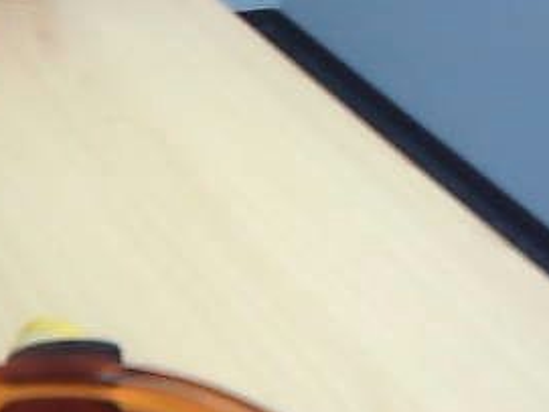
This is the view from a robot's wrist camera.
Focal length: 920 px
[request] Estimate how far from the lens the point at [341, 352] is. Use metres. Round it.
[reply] 0.53 m
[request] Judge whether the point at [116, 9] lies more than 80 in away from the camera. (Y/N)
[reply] N
